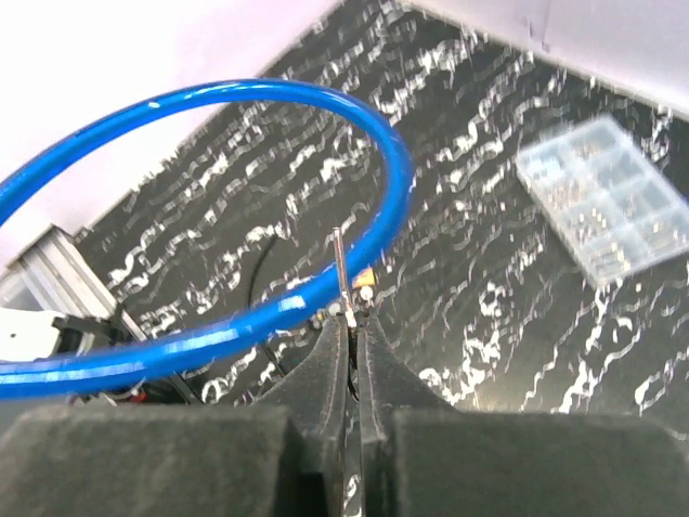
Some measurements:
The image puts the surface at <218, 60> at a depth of 814 mm.
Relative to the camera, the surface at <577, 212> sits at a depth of 555 mm.
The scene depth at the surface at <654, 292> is 526 mm.
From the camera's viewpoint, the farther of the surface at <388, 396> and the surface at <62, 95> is the surface at <62, 95>.
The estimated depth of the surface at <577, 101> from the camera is 669 mm.
